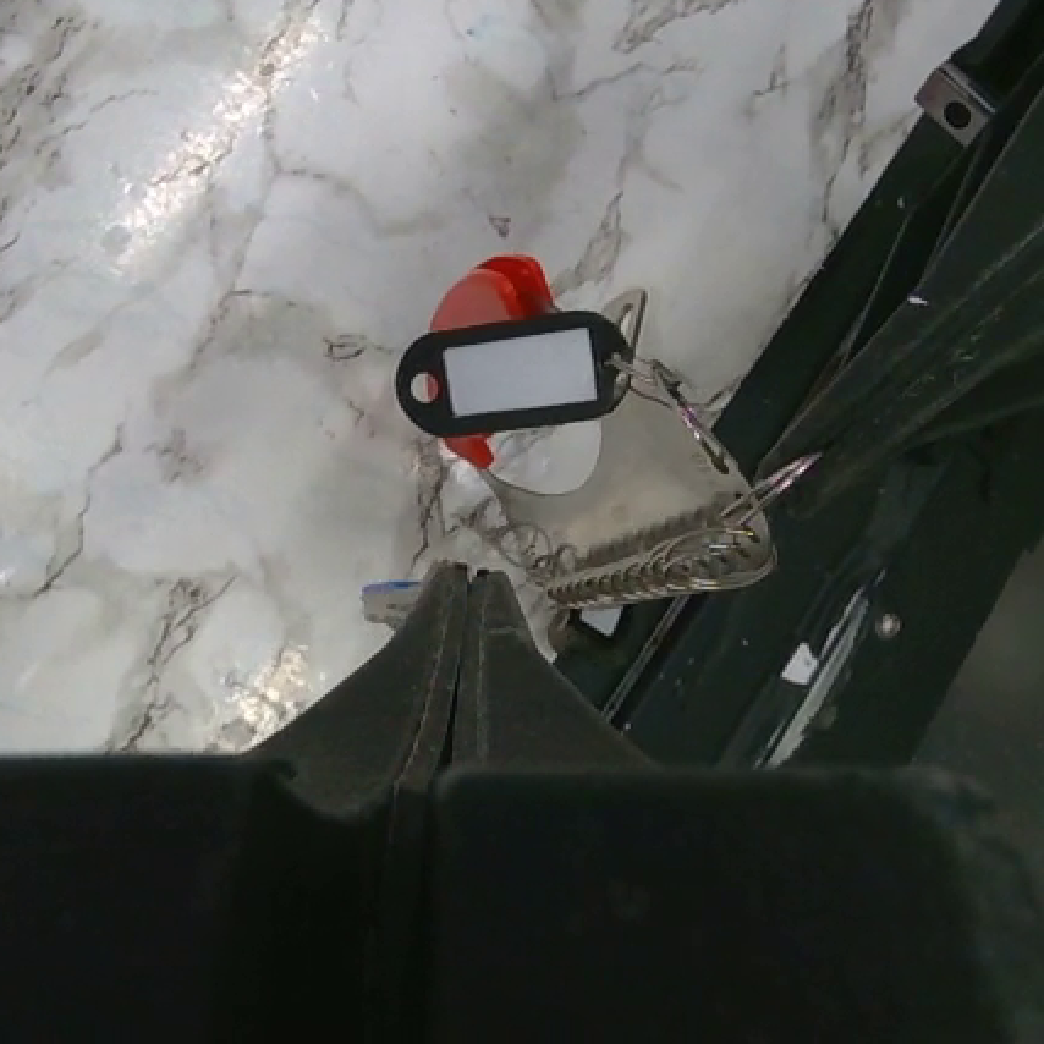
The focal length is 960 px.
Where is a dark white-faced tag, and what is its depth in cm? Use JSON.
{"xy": [524, 372], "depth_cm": 19.1}
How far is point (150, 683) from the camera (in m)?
0.285
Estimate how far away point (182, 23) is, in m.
0.284
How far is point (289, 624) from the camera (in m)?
0.301
